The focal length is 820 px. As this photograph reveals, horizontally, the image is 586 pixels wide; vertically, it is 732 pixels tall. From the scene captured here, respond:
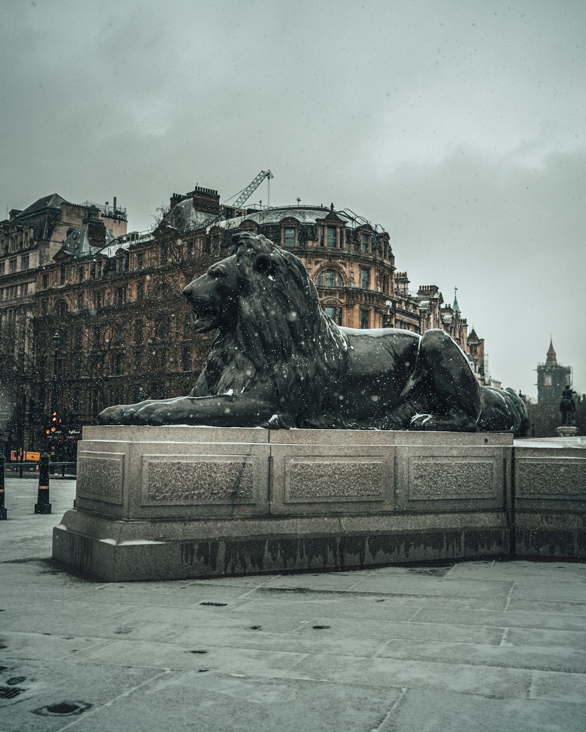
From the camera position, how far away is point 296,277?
7855 mm

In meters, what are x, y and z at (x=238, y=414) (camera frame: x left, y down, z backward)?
(0.48, 0.42, -7.12)

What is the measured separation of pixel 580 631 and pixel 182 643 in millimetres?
2207

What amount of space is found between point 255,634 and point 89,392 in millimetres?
59539

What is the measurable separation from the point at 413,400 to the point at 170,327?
34.6 metres

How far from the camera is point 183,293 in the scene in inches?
300

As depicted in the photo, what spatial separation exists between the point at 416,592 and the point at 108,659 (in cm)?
258

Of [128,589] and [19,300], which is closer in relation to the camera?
[128,589]

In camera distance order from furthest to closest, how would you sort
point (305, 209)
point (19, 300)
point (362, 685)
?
point (19, 300), point (305, 209), point (362, 685)

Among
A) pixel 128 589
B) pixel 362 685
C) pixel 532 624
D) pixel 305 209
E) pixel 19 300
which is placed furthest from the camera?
pixel 19 300

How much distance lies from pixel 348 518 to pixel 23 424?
59706 millimetres

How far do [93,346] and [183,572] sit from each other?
4631cm

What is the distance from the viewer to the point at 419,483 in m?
7.74

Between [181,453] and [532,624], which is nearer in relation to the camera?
[532,624]

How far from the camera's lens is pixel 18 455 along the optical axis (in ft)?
132

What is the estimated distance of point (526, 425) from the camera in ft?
31.9

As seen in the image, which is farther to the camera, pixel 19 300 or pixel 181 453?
pixel 19 300

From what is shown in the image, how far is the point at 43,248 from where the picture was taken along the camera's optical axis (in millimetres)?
76438

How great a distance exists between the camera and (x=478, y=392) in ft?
28.2

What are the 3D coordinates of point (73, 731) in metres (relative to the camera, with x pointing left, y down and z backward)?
(0.81, 1.35, -3.02)

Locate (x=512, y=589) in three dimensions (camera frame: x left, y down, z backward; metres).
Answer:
(-1.60, 1.63, -5.96)

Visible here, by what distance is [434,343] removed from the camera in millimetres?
8492

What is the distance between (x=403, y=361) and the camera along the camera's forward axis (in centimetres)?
850
